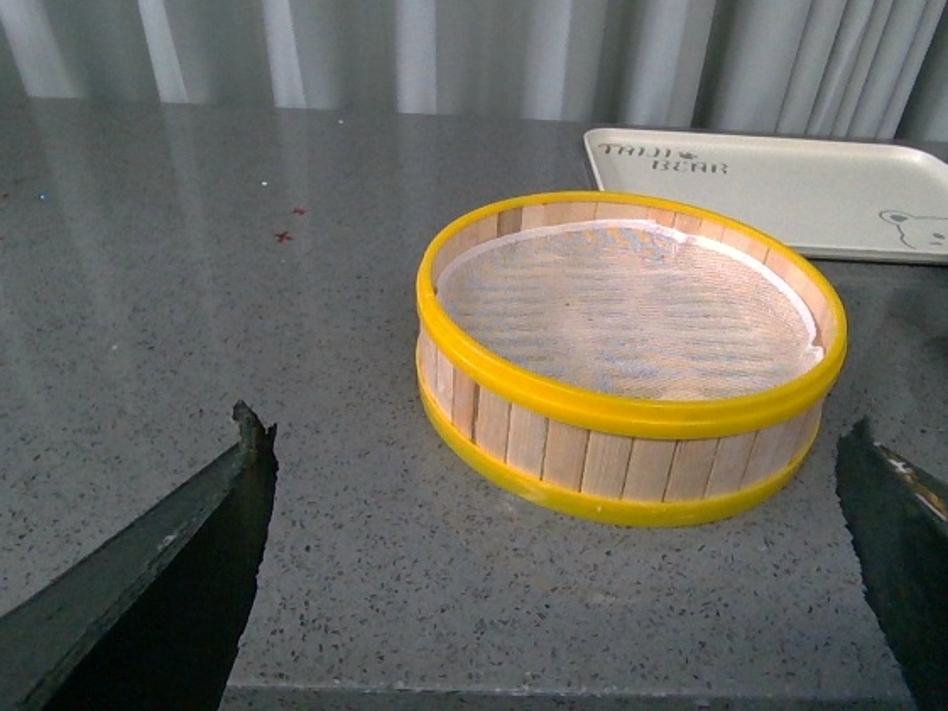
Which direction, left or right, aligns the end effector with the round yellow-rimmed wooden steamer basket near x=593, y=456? right
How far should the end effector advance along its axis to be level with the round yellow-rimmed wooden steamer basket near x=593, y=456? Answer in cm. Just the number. 13.6
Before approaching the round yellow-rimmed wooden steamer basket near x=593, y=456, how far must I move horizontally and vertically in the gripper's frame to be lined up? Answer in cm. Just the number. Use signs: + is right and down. 3.5, 12.1
